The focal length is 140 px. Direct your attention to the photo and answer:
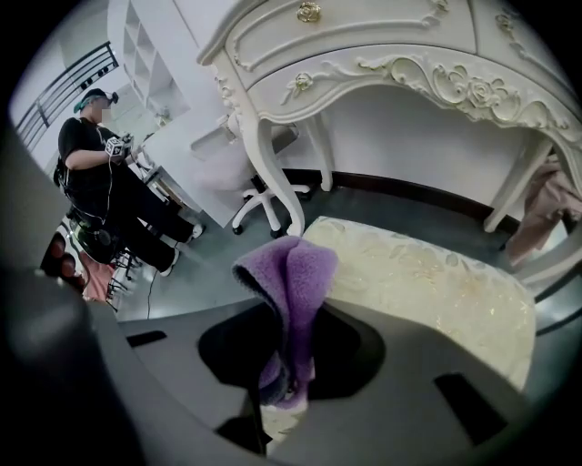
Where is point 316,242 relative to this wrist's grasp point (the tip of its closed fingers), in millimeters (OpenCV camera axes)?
(30, -38, 43)

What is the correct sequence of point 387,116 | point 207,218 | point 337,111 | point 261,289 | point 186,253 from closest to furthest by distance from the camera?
point 261,289
point 387,116
point 337,111
point 186,253
point 207,218

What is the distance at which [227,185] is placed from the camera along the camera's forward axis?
44.2 centimetres

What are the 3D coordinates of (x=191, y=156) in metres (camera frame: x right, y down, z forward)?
(-0.607, -0.426, 0.634)

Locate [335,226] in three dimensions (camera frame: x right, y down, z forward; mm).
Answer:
(47, -3, 155)

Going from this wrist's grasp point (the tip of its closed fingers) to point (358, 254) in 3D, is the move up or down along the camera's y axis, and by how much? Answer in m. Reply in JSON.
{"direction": "up", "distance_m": 0.028}

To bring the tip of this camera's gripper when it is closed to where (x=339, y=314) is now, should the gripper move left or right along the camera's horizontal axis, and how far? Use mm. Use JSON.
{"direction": "right", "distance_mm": 34}

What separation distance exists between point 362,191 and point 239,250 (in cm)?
80.2

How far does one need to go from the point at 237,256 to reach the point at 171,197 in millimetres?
1463

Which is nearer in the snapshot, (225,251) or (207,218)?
(225,251)

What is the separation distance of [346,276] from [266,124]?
1.232 feet

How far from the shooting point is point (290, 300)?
0.286 ft

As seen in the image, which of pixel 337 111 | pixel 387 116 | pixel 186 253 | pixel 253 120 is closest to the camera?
pixel 253 120

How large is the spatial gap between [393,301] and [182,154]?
1.003 meters

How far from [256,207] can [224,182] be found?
0.510 m

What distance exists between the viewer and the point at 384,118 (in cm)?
40.2

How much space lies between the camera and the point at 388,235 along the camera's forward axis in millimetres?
127

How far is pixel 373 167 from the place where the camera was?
1.978 feet

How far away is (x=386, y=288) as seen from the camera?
9.7cm

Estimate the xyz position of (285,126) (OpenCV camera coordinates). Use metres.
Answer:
(-0.048, -0.499, 0.573)

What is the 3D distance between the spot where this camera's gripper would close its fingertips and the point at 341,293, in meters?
0.047

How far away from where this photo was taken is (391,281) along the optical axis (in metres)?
0.098

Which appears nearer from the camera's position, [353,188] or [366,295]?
[366,295]

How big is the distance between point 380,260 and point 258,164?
388mm

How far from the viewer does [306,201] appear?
2.773 feet

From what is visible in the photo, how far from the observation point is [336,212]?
722 mm

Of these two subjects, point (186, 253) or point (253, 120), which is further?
point (186, 253)
